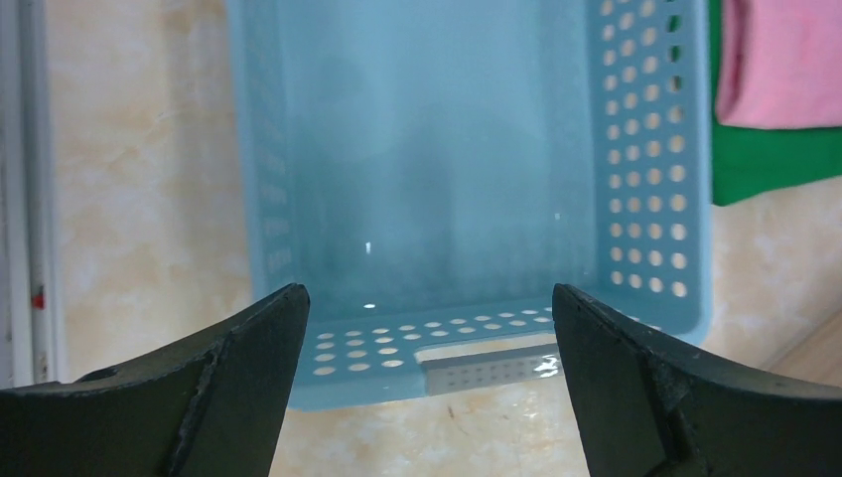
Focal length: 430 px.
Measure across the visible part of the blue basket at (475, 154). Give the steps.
Real span ≈ 21.8 cm
Opposite edges: (247, 206), (708, 190)
Span in pixels = √((708 - 247)² + (206 - 190)²) = 461 px
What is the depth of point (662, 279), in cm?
23.5
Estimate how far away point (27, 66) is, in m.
0.218
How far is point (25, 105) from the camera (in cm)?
21.9
